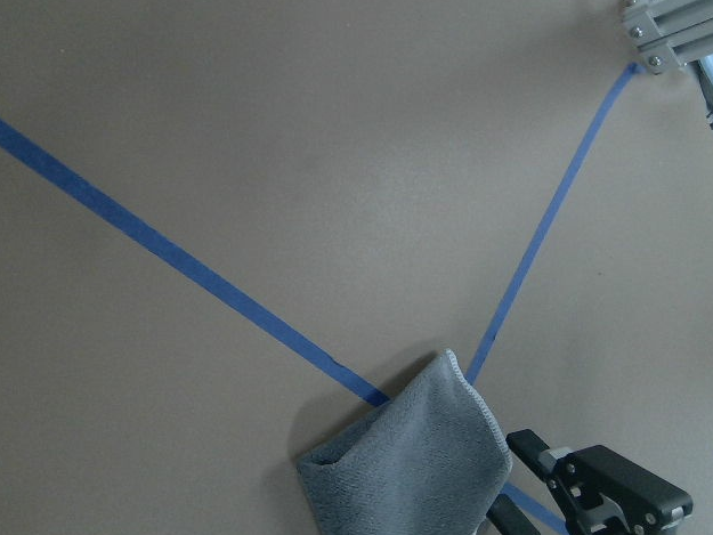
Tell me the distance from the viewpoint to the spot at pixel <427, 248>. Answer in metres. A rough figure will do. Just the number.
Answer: 0.35
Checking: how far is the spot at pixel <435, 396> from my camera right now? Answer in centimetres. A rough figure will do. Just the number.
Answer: 33
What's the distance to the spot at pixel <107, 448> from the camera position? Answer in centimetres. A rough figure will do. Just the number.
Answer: 26
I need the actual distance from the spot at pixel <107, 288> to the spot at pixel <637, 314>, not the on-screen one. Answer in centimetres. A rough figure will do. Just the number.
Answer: 41
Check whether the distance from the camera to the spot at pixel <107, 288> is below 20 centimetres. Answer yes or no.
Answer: no
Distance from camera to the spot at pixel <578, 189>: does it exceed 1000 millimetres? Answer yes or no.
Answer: no
